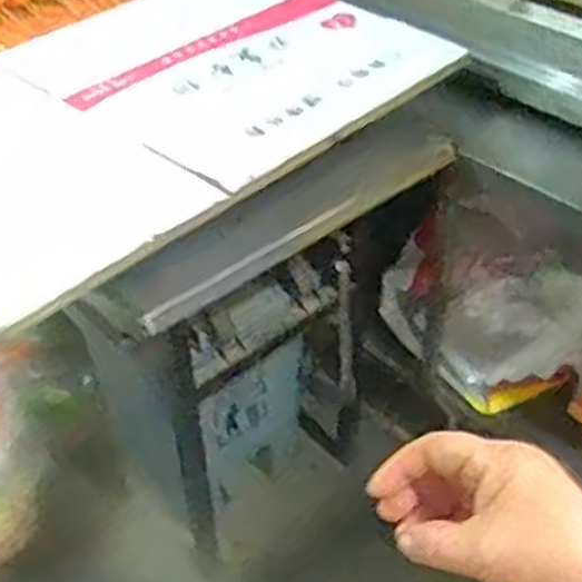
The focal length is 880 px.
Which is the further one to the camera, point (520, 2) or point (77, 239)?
point (520, 2)

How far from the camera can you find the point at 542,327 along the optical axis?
5.543 ft

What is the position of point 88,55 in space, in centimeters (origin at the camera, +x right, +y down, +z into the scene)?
(-29.8, -34.9, 135.1)

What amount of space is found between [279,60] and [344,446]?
77.7 cm

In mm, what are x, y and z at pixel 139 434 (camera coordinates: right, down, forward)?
(-247, 237, 1467)

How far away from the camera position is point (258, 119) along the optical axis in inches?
46.78

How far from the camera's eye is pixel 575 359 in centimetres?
163.3

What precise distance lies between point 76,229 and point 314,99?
0.398 metres

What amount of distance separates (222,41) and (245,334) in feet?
1.426

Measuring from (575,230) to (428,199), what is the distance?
0.294 m

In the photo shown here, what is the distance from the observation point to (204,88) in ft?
4.092

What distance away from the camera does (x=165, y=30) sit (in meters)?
1.368

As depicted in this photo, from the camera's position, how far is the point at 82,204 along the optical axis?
3.459ft

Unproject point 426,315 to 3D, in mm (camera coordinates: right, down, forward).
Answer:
(270, 49, 1728)

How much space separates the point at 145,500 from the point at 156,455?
28.0 centimetres

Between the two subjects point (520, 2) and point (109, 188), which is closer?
point (109, 188)

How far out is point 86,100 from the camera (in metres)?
1.205

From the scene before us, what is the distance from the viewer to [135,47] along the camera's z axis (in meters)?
1.349

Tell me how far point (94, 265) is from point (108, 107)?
32.3 centimetres

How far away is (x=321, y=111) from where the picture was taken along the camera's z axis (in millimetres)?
1220
